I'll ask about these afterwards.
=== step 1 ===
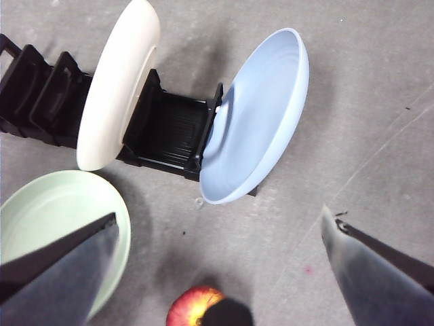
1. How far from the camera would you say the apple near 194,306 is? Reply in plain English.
Looks like 30.8 cm.
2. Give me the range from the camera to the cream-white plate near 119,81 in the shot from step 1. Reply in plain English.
Maybe 26.9 cm.
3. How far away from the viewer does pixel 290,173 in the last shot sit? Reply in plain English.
40.7 cm, roughly.
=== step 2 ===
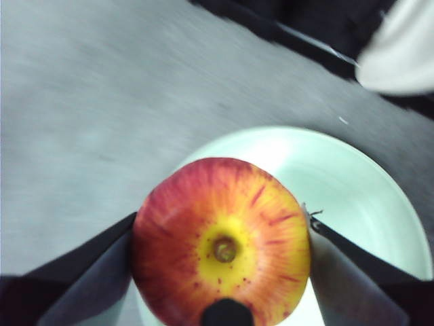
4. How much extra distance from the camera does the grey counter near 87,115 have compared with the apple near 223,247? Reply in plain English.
Looks like 20.8 cm.
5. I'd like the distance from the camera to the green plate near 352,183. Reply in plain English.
About 23.8 cm.
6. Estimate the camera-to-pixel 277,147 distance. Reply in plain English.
Around 24.7 cm.
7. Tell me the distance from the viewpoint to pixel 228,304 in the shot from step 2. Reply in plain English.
Around 7.8 cm.
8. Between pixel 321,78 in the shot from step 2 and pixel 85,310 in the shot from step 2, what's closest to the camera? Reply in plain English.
The nearer one is pixel 85,310 in the shot from step 2.
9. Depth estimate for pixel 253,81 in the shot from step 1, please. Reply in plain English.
Close to 38.0 cm.
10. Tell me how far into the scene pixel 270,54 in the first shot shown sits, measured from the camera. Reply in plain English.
Roughly 34.9 cm.
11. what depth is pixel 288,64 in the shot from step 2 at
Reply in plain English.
Its depth is about 28.0 cm.
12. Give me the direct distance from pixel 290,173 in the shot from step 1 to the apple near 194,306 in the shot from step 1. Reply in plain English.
It comes to 20.2 cm.
